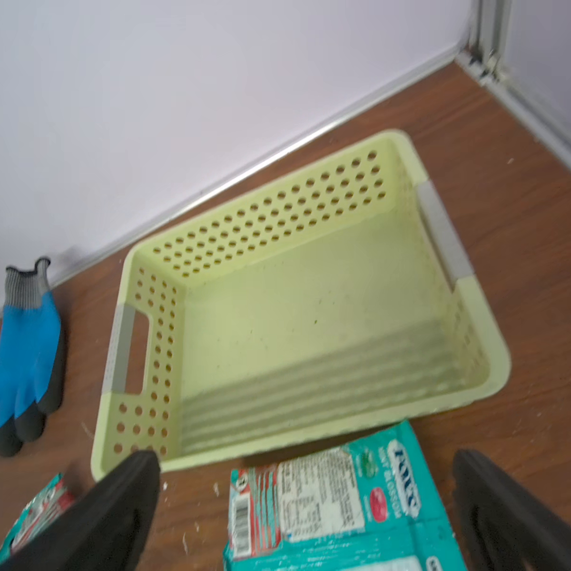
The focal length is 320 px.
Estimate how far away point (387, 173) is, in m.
0.308
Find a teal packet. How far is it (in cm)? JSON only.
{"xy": [340, 499], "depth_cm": 22.6}
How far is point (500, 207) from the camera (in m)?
0.299
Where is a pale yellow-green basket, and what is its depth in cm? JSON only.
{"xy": [315, 306], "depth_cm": 32.8}
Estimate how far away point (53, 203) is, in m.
0.445
